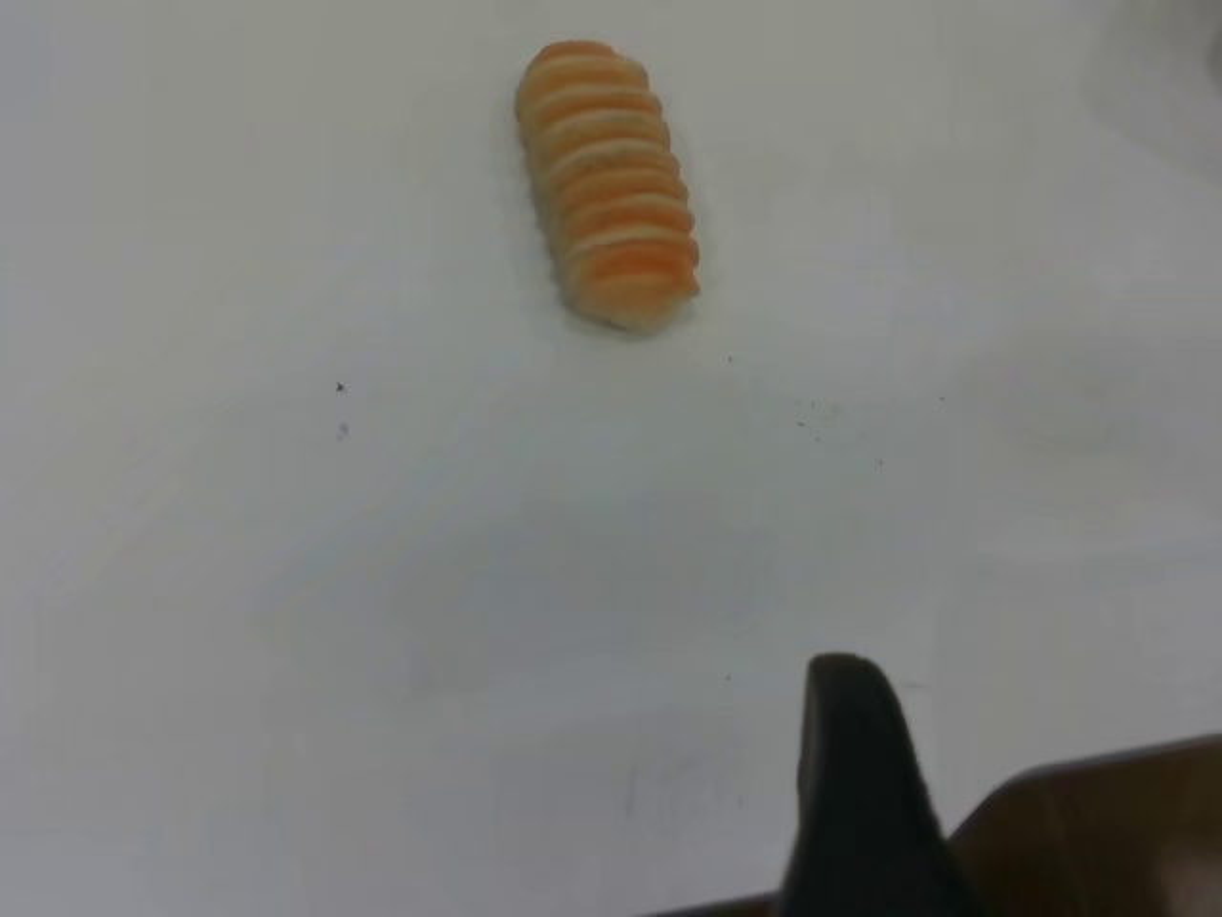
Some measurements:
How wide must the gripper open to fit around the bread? Maybe 61 mm.
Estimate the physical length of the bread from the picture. Around 126 mm, longest side.
